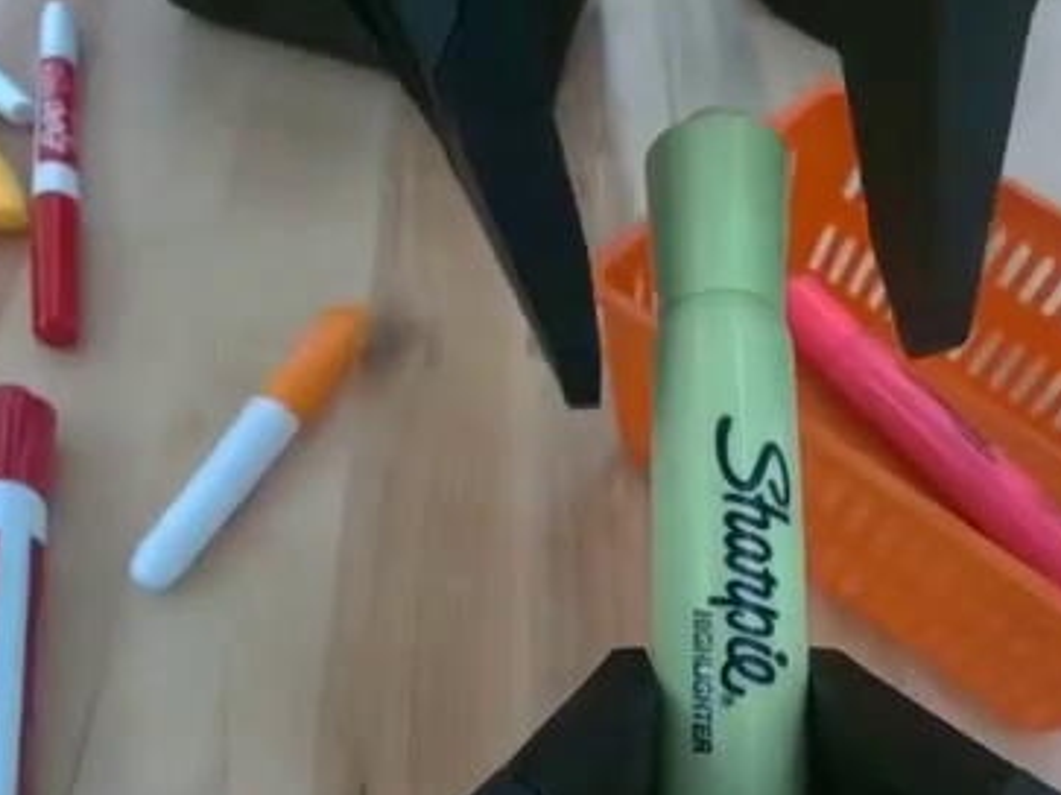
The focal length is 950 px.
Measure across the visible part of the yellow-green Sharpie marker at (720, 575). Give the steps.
Physical size: about 1.5 cm
Edges: (657, 576), (803, 575)
Apparent size = sqrt((803 - 657)^2 + (576 - 575)^2) = 146 px
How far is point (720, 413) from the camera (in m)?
0.101
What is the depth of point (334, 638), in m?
0.204
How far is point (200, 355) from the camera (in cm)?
23.6
